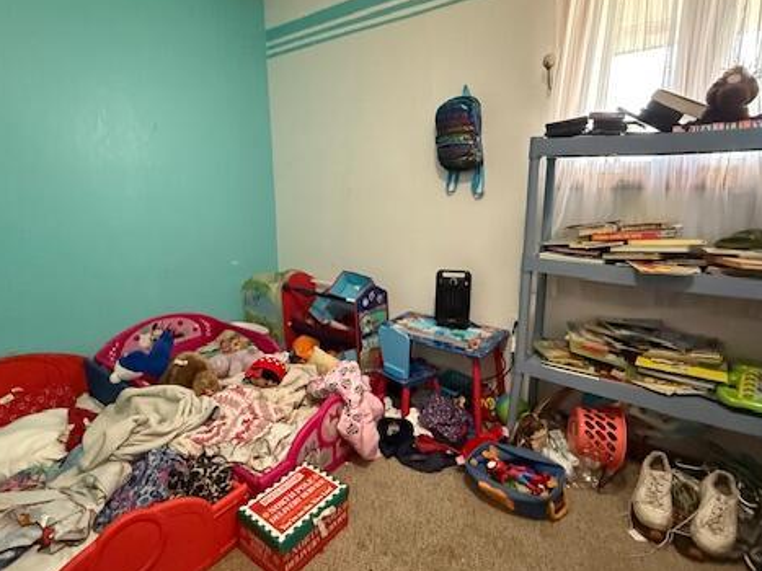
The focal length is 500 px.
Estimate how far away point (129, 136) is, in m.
1.917
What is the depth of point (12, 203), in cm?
166.5
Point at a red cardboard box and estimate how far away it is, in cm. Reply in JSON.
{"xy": [292, 521], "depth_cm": 128.9}
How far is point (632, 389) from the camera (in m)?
1.419
